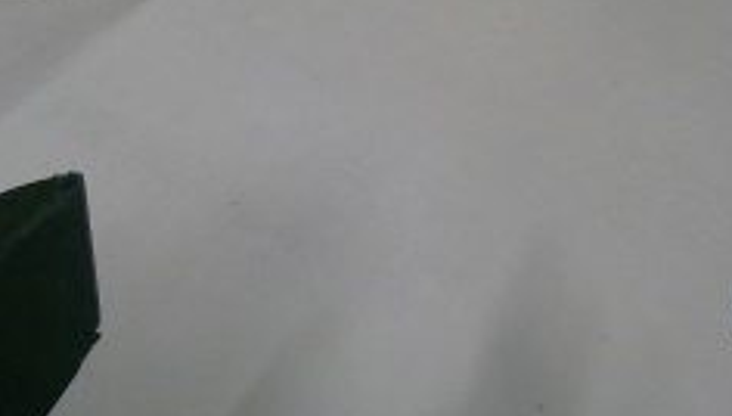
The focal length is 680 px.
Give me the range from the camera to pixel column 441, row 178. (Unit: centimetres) Roughly 17.6 cm from the viewpoint.
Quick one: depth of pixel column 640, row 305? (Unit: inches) Roughly 6.3 in.
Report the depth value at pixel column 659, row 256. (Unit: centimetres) The depth is 17.0 cm.
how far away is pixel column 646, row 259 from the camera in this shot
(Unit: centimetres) Its depth is about 16.9 cm.
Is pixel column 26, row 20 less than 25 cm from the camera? Yes.
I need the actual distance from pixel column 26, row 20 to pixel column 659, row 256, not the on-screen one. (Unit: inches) My estimate is 7.3 in.
